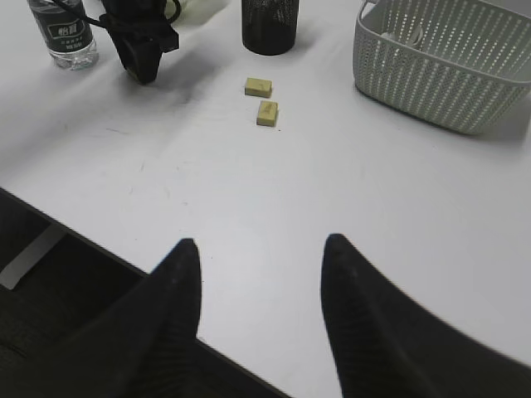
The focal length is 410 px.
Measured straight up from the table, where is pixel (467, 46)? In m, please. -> roughly 0.031 m
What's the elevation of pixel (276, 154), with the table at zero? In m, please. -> roughly 0.000 m
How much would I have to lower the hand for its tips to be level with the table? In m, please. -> roughly 0.224 m
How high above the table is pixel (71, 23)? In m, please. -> roughly 0.062 m
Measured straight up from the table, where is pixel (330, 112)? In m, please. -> roughly 0.000 m
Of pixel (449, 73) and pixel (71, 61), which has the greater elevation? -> pixel (449, 73)
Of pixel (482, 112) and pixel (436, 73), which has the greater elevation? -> pixel (436, 73)
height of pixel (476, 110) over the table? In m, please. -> roughly 0.042 m
